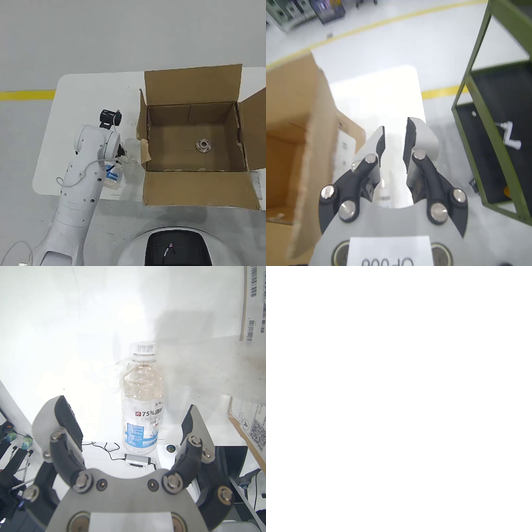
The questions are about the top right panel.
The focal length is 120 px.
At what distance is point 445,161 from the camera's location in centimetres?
93.0

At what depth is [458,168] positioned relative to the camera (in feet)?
2.945

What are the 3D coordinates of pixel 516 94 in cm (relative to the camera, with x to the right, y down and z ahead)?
(56.4, -18.2, 55.0)

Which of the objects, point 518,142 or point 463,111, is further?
point 463,111

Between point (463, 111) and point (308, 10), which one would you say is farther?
point (308, 10)

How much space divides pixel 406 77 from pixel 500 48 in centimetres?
146.3

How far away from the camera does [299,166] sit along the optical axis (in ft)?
1.404

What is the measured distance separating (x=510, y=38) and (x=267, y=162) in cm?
220.9

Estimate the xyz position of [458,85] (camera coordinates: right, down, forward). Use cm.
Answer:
(55.5, -44.5, 112.1)

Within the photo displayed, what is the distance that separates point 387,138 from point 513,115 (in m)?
0.579

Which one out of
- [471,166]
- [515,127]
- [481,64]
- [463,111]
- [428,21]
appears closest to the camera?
[515,127]

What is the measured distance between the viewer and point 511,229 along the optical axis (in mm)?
725

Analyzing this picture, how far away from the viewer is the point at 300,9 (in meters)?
2.008

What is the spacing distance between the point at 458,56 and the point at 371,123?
4.413 feet

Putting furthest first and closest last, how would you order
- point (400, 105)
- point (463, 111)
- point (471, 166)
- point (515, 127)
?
point (463, 111) > point (471, 166) > point (515, 127) > point (400, 105)

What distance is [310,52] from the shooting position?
0.712 feet

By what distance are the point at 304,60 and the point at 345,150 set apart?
204 millimetres

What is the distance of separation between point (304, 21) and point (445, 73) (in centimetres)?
335.4

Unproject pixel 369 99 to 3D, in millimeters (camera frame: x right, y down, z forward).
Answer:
(-119, -127, 463)

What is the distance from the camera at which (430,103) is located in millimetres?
1109

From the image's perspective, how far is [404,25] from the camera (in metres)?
1.582

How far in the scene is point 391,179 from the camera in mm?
352
